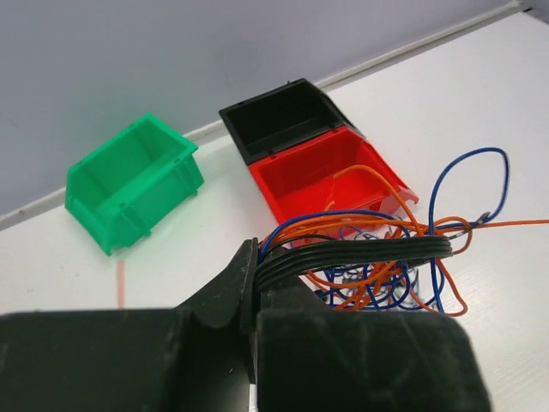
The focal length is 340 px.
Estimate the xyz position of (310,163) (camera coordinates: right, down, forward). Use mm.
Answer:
(46, -64, 454)

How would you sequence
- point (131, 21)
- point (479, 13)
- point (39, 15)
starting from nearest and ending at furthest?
1. point (39, 15)
2. point (131, 21)
3. point (479, 13)

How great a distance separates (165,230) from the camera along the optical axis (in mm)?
479

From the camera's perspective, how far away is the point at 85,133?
50.9cm

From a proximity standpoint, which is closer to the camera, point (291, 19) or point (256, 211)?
point (256, 211)

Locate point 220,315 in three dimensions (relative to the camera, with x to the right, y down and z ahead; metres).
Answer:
(-0.012, 0.022, 0.070)

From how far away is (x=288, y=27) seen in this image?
1.718ft

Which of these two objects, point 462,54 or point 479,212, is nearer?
point 479,212

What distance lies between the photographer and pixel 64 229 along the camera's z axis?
503 millimetres

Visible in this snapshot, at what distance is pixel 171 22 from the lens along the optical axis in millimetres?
446

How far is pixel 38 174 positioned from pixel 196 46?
321 millimetres

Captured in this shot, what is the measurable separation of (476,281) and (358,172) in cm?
20.4

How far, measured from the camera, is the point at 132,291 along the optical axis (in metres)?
0.433

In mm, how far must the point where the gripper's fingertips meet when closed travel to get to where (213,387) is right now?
98

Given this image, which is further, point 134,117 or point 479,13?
point 479,13

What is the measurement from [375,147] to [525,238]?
229mm

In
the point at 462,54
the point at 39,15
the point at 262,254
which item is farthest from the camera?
the point at 462,54

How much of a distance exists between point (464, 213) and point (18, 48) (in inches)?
23.10

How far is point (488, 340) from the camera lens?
0.350m

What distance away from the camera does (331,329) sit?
1.27 inches

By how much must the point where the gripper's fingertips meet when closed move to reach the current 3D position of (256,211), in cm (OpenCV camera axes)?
(-2.4, -1.5, 32.8)

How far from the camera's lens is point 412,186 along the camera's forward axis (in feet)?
1.535

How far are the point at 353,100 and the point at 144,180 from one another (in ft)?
1.229

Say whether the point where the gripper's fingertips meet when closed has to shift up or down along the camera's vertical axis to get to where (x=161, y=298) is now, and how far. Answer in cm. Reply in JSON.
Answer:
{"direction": "down", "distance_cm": 9.4}

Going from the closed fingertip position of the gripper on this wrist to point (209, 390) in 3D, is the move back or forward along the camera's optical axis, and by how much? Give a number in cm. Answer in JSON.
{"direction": "back", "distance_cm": 9.8}

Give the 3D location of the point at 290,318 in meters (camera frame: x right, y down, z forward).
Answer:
(0.001, 0.011, 0.033)

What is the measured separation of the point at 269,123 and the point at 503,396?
1.462 ft
